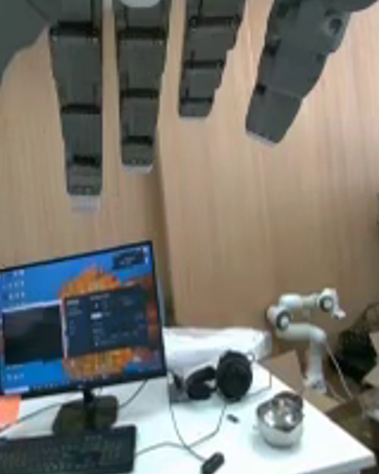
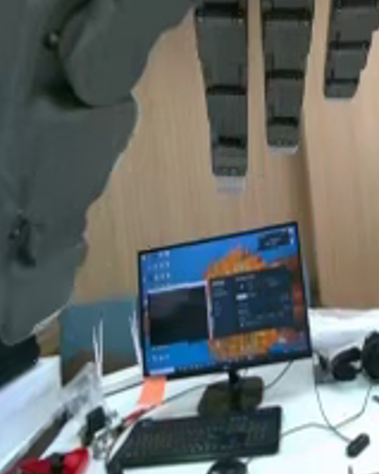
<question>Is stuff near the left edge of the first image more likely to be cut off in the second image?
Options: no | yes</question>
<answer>no</answer>
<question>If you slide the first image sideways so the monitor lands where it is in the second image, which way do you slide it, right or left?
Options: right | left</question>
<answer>right</answer>
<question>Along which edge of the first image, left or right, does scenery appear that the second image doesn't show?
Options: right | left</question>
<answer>right</answer>
